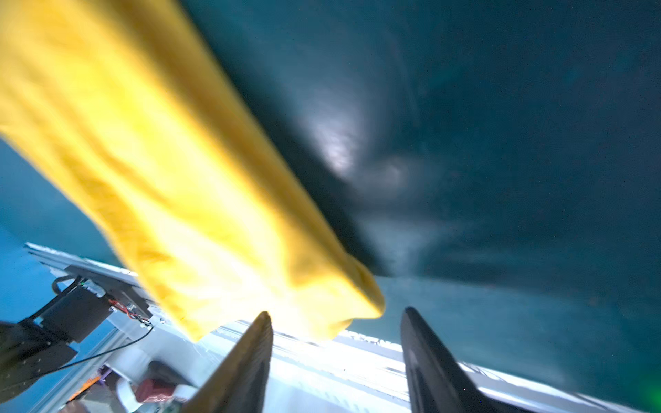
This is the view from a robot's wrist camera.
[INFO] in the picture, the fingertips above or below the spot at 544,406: above
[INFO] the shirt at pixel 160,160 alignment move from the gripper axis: 6.5 centimetres to the left, then 5.8 centimetres up
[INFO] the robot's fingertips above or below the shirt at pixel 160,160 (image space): below
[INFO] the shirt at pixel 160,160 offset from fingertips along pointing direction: 2.5 centimetres
